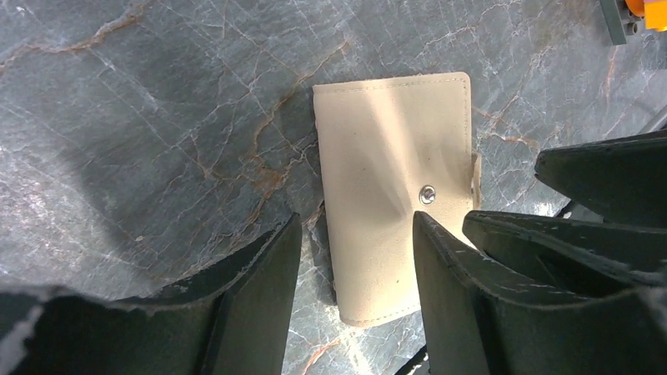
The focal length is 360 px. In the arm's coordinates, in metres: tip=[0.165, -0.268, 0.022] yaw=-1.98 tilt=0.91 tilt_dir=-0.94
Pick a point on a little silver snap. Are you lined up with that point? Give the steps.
Little silver snap: pixel (428, 192)
Where the gripper would land if lowered straight down: (354, 221)
Offset right in the image ~ 0.033 m
Offset up in the image ~ 0.010 m
Image right, in the arm's axes = (cos(yaw), sin(yaw)) = (cos(-1.98), sin(-1.98)) = (-0.398, -0.917)
Image up, in the arm's axes = (-sin(yaw), cos(yaw)) = (0.917, -0.398)
Move = offset right * image right + offset up * image up = 0.033 * (-0.398, -0.917) + 0.010 * (0.917, -0.398) = (-0.004, -0.034) m
Target = tip + move = (0.165, -0.268) + (-0.004, -0.034) = (0.161, -0.302) m
Length of the move = sqrt((-0.004)**2 + (-0.034)**2) = 0.034 m
Lined up (within 0.02 m)? 0.034 >= 0.02, so no
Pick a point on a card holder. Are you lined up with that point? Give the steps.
Card holder: pixel (401, 166)
Where the gripper would land if lowered straight down: (354, 221)
Offset right in the image ~ 0.018 m
Offset up in the image ~ 0.022 m
Image right, in the arm's axes = (cos(yaw), sin(yaw)) = (cos(-1.98), sin(-1.98)) = (-0.398, -0.917)
Image up, in the arm's axes = (-sin(yaw), cos(yaw)) = (0.917, -0.398)
Move = offset right * image right + offset up * image up = 0.018 * (-0.398, -0.917) + 0.022 * (0.917, -0.398) = (0.013, -0.025) m
Target = tip + move = (0.165, -0.268) + (0.013, -0.025) = (0.178, -0.293) m
Length of the move = sqrt(0.013**2 + (-0.025)**2) = 0.028 m
Lined up (within 0.02 m)? 0.028 >= 0.02, so no
